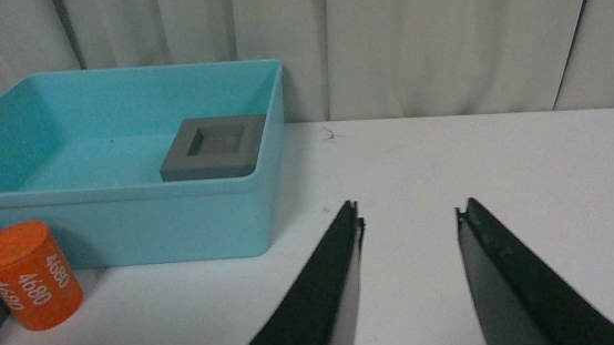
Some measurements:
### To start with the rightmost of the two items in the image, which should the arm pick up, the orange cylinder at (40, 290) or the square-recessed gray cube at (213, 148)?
the square-recessed gray cube

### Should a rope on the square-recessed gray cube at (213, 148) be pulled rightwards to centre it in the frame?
yes

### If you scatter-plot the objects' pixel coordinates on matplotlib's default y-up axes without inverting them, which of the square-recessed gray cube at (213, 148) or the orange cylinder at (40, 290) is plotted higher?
the orange cylinder

